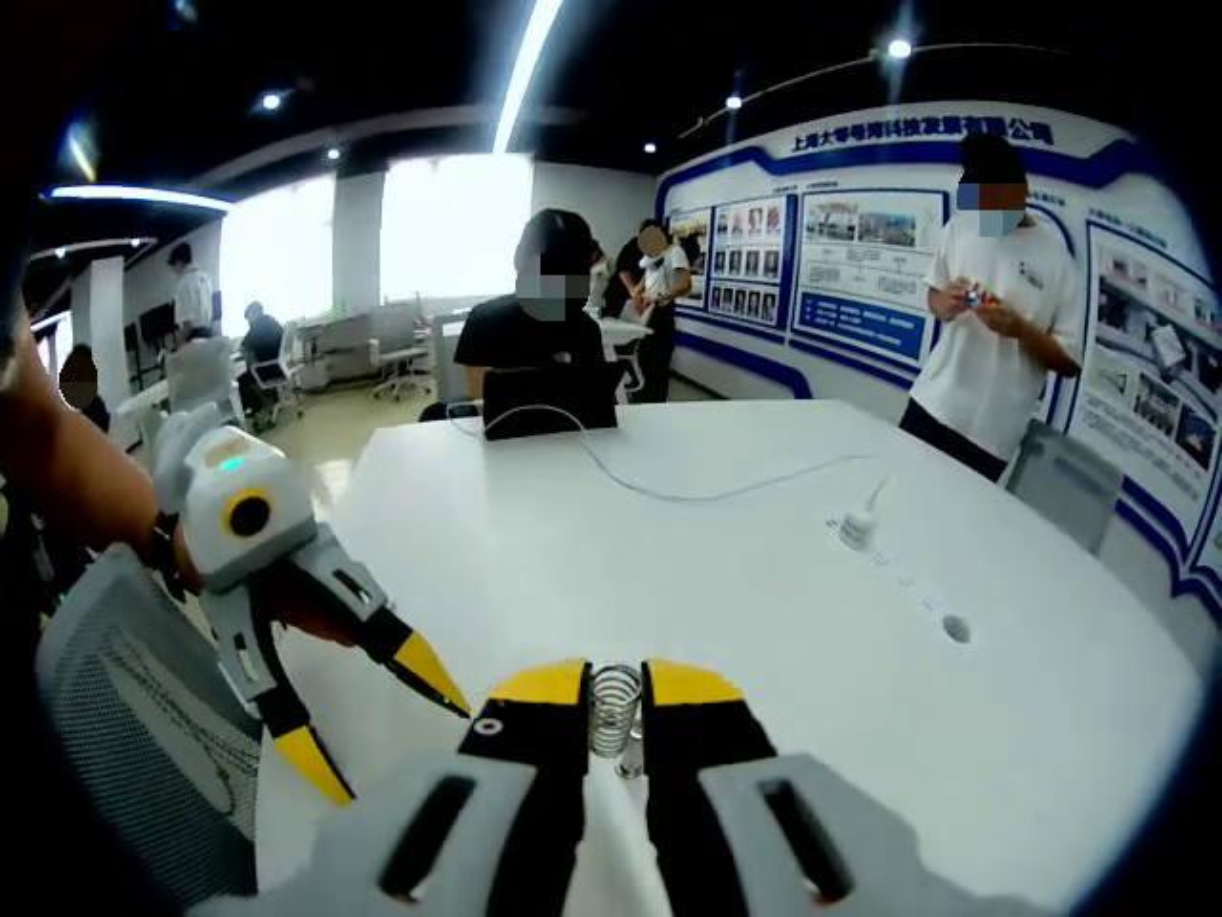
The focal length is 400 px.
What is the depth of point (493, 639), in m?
0.280
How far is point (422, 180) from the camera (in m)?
3.193
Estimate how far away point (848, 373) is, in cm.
224.0
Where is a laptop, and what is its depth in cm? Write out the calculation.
Location: (579, 390)
Endpoints: (484, 405), (614, 393)
Span in the image = sqrt((614 - 484)**2 + (405 - 393)**2) = 131 px
Actual span ~ 21.4 cm
Distance from the camera = focal length * actual span / span in the image = 400 * 21.4 / 131 = 65.3 cm
